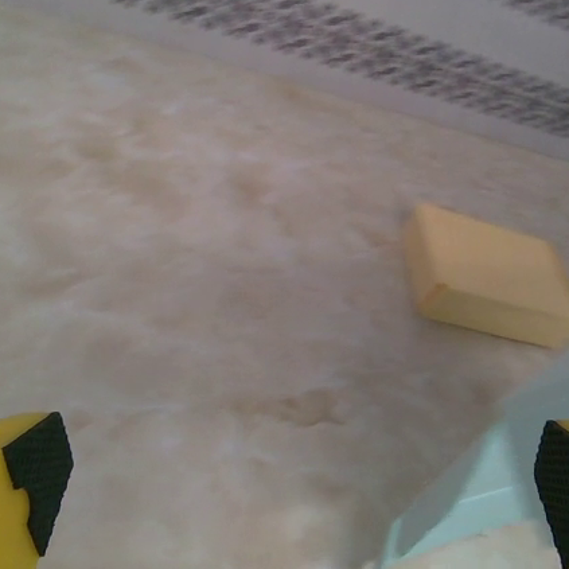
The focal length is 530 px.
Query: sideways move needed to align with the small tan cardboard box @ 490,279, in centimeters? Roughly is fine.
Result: right 16
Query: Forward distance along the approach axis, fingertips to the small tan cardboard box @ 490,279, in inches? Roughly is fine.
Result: 13
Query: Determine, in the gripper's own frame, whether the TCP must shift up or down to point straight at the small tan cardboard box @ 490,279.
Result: down
